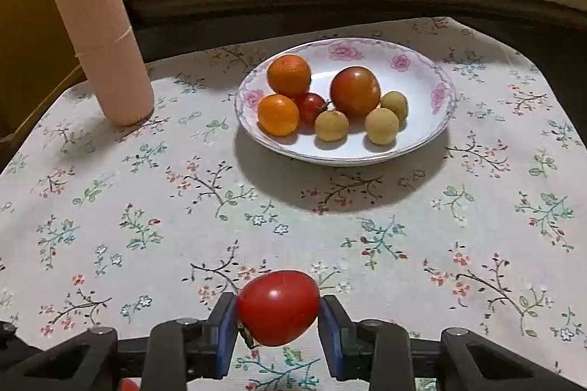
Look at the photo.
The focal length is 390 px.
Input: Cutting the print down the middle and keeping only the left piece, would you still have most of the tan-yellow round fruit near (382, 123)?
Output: no
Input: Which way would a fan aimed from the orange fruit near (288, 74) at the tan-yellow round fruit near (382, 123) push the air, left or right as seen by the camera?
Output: right
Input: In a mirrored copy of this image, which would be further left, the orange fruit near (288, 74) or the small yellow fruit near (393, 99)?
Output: the small yellow fruit
